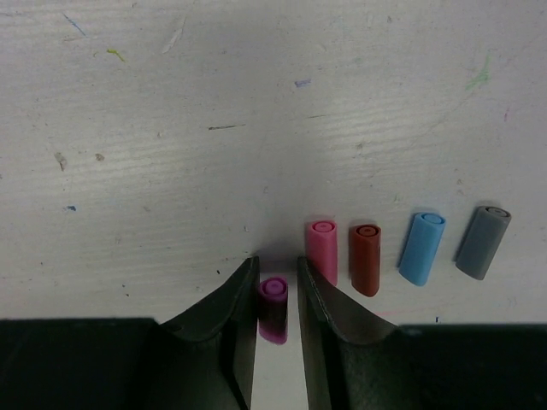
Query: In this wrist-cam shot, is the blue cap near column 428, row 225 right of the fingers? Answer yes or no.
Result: yes
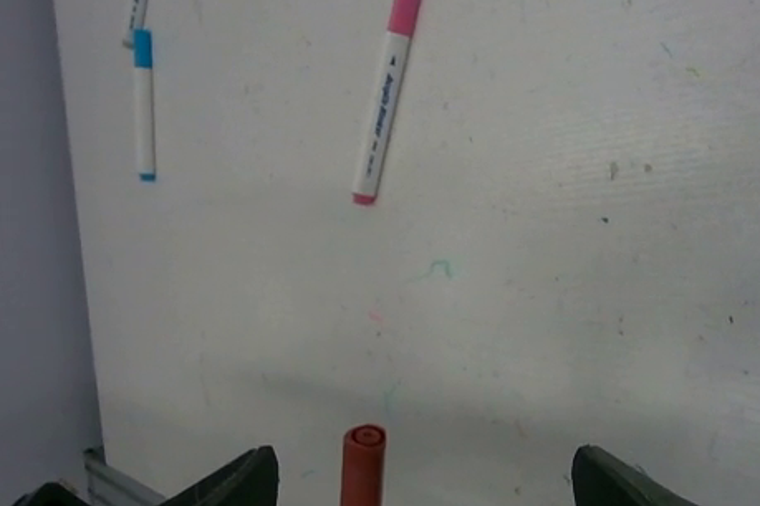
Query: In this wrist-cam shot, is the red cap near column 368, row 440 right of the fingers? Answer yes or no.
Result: no
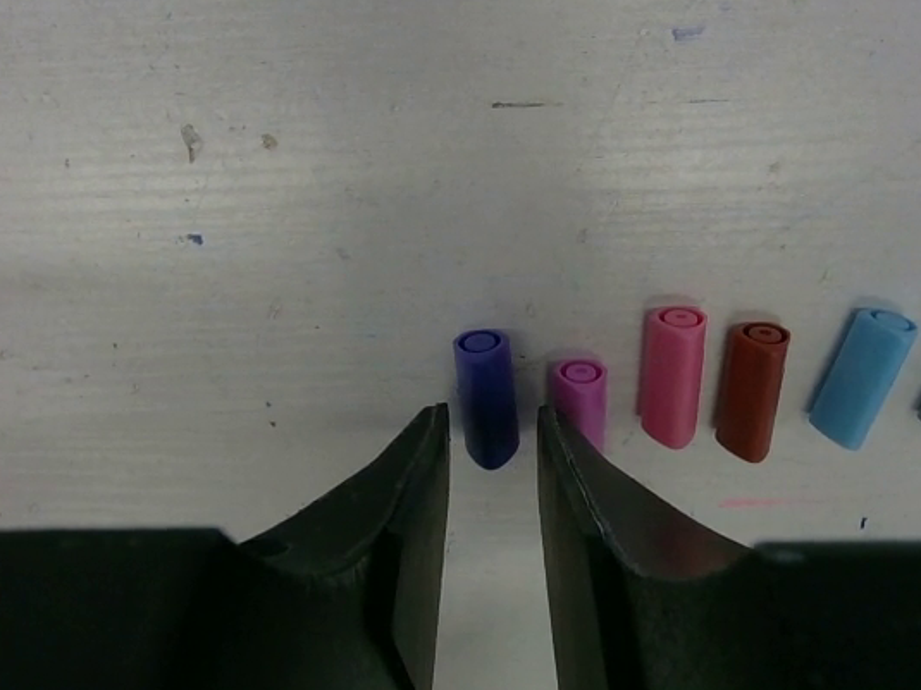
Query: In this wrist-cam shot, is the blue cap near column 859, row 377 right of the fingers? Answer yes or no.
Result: yes
